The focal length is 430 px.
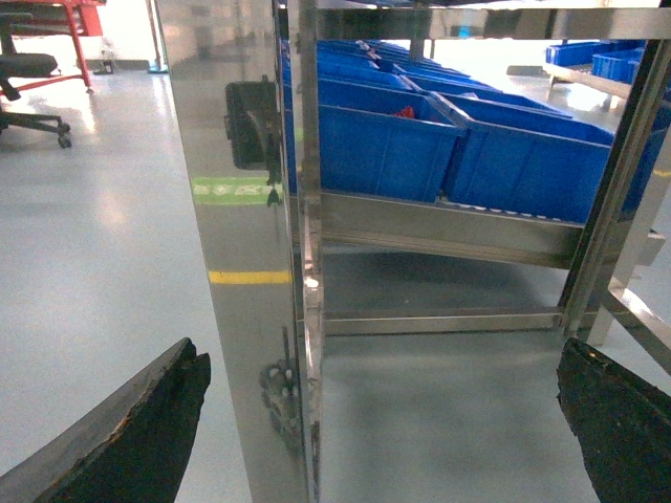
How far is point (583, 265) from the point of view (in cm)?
85.9

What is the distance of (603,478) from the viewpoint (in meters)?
0.09

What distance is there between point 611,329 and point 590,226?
33.1 centimetres

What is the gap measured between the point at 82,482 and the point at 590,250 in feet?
3.09

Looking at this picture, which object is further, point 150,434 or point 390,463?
point 390,463

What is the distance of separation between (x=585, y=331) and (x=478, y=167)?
0.41 metres

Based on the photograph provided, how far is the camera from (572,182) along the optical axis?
88.7 centimetres

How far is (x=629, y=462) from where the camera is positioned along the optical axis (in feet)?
0.26

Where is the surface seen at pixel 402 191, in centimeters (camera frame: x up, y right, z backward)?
(14.3, 12.1, -87.2)

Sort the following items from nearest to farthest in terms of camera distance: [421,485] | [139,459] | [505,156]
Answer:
[139,459] → [421,485] → [505,156]

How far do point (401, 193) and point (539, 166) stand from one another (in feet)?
0.95

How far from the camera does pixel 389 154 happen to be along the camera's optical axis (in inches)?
32.62

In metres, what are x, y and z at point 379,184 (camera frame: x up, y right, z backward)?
(0.154, 0.073, -0.861)

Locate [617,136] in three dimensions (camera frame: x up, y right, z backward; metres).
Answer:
(0.224, 0.496, -0.759)

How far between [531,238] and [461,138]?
258mm

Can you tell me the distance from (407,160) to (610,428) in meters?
0.79

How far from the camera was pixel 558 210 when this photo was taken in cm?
92.2

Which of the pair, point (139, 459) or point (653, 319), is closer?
point (139, 459)

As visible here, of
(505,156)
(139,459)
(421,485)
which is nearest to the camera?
(139,459)

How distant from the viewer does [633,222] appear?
2.415 feet

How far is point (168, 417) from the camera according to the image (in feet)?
0.27

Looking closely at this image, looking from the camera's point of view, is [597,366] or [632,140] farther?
[632,140]

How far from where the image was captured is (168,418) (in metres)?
0.08
